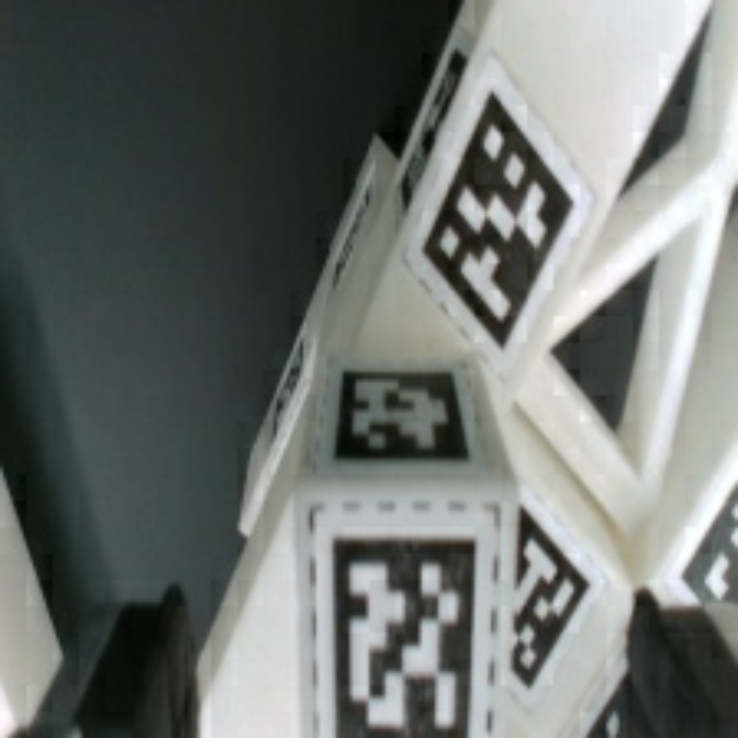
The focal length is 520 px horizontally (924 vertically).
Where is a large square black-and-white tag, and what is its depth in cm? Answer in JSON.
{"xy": [512, 212], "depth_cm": 9.4}
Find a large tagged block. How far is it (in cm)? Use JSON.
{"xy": [387, 535], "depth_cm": 7.5}
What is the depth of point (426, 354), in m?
0.100
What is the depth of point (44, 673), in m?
0.231
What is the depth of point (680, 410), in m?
0.114
